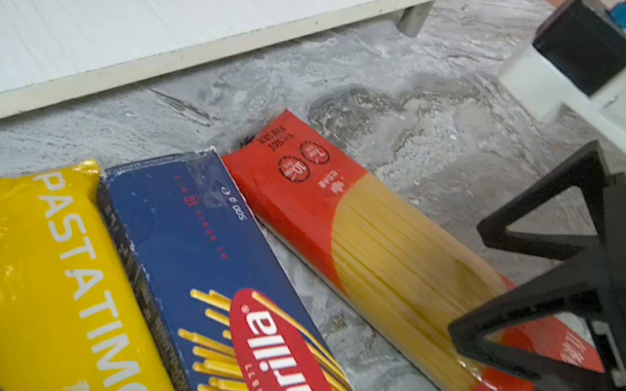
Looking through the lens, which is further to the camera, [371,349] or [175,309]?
[371,349]

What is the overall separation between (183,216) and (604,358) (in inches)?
7.49

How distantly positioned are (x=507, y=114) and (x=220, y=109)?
0.282 meters

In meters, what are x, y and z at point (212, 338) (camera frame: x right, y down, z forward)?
(-0.045, 0.057, 0.237)

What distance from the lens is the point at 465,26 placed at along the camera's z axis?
1.964 ft

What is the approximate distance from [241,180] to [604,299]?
0.192 m

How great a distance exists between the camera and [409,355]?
11.78 inches

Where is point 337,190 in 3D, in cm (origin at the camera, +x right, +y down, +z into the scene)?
(1.4, -0.5, 33.0)

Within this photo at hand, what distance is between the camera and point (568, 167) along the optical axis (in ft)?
0.959

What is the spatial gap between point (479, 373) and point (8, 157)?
0.931 ft

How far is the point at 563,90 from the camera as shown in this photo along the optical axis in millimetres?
217

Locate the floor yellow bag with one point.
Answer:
[55, 304]

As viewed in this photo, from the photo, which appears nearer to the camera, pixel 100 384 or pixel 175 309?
pixel 100 384

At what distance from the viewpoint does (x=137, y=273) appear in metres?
0.251

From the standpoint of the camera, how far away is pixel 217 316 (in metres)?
0.242

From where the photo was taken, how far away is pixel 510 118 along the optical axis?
1.651 ft

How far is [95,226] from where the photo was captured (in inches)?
10.00

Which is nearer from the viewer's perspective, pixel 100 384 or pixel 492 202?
pixel 100 384
